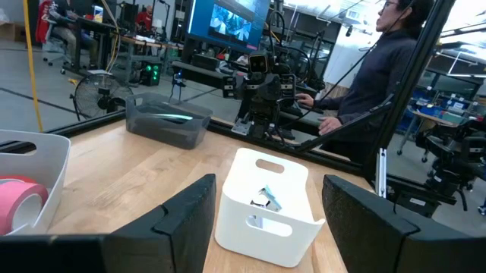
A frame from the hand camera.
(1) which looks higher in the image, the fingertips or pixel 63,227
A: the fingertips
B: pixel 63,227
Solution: A
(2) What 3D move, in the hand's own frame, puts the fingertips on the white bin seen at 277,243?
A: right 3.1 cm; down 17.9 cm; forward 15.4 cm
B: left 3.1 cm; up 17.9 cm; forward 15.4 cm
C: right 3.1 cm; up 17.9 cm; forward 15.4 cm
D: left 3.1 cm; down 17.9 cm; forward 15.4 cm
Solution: A
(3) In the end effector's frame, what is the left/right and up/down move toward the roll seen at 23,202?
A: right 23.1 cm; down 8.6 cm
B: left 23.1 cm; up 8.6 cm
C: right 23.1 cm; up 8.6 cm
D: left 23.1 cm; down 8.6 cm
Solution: D
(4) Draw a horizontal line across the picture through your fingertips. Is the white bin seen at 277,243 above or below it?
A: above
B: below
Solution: B
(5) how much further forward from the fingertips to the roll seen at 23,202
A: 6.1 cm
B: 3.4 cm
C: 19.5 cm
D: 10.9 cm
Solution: D
